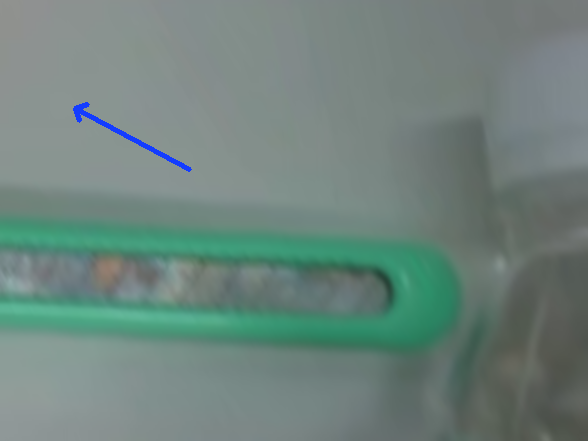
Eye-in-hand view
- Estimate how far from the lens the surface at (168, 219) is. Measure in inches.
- I'd say 7.6 in.
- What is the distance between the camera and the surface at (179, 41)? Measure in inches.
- Its depth is about 7.8 in.
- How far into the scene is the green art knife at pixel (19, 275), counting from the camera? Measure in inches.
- I'd estimate 7.2 in.
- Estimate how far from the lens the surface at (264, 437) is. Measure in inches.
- 7.5 in.
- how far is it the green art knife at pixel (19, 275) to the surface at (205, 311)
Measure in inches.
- I'd say 1.0 in.
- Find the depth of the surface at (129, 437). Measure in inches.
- Maybe 7.4 in.
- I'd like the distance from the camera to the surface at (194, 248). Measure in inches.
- Its depth is about 7.4 in.
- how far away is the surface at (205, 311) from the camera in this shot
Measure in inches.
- It's roughly 7.3 in from the lens.
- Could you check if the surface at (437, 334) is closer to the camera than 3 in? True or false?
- False.
